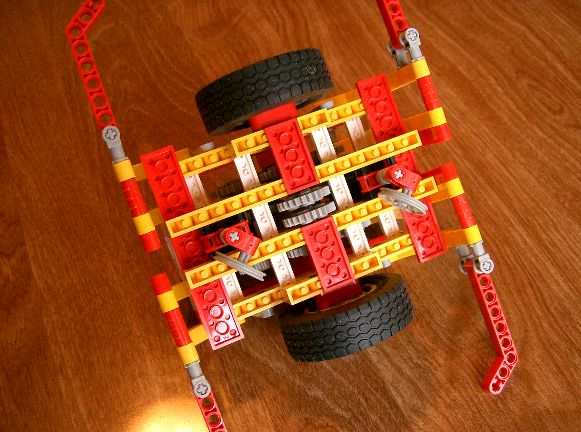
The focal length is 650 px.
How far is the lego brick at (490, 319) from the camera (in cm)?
32.2
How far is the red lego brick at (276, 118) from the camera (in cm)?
30.6
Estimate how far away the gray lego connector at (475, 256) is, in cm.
32.8
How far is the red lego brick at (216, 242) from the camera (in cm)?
30.0
